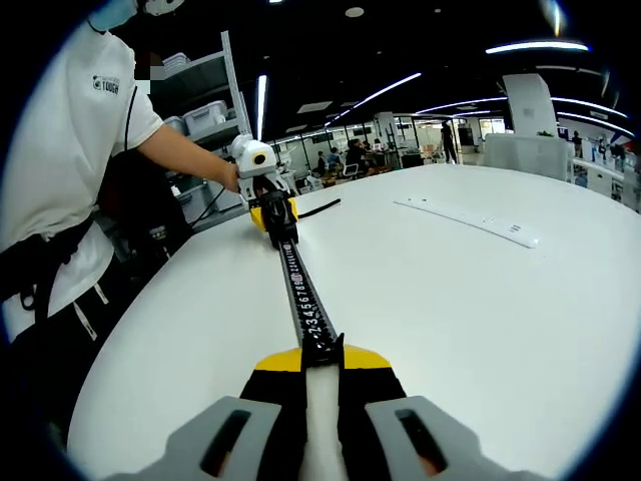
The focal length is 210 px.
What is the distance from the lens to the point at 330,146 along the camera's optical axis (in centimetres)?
549.0

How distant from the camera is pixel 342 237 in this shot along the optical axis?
1.004 feet

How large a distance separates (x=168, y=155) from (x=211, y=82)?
143.4 centimetres

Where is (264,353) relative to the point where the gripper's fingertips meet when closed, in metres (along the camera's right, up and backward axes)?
(-0.049, -0.018, -0.016)

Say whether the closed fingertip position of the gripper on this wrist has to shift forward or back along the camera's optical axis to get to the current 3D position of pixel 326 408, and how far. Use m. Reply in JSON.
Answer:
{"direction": "back", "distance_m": 0.033}

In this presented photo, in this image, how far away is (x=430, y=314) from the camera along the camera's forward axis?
136 mm

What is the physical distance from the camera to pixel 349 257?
0.816 feet

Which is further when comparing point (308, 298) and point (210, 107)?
point (210, 107)

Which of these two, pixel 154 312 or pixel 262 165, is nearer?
pixel 154 312

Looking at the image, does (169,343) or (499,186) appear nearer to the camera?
(169,343)

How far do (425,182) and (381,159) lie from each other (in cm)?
467.1

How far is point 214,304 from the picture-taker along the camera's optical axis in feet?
0.72

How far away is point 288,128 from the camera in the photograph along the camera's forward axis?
5.37 m

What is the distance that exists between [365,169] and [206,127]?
3763 millimetres

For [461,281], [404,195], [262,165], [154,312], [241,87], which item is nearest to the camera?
[461,281]

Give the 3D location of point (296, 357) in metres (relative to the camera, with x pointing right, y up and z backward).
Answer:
(-0.013, -0.054, -0.094)

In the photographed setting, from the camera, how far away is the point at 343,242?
0.963ft

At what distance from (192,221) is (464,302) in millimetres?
1619

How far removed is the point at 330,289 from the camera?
200mm

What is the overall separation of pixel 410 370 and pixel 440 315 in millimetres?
51

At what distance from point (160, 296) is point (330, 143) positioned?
5962mm

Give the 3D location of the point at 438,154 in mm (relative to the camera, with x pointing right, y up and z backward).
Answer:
(3004, 2445, -4633)

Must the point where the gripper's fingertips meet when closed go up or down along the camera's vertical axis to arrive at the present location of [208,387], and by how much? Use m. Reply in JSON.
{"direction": "down", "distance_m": 0.041}

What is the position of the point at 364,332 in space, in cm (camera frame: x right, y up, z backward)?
(2.8, -6.0, -14.1)

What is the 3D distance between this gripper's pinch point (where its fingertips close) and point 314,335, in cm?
1.2

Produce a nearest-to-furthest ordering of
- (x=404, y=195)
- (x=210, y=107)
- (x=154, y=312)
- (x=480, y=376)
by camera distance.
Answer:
(x=480, y=376), (x=154, y=312), (x=404, y=195), (x=210, y=107)

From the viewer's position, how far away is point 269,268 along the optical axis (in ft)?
0.90
